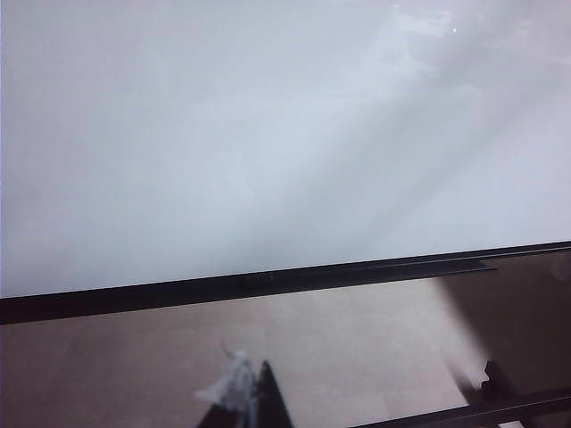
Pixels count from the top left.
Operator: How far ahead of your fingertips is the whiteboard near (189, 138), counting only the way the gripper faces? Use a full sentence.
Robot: The gripper's remaining advance to be level with the whiteboard is 30.3 centimeters.
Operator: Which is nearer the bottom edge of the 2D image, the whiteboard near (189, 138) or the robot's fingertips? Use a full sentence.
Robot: The robot's fingertips are nearer the bottom of the 2D image than the whiteboard near (189, 138).
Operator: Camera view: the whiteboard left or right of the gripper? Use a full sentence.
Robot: To center on the whiteboard, the arm must translate left.
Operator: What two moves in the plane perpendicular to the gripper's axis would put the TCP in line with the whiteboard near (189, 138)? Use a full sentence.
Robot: The gripper should go 9.1 centimeters to the left and 4.2 centimeters down.
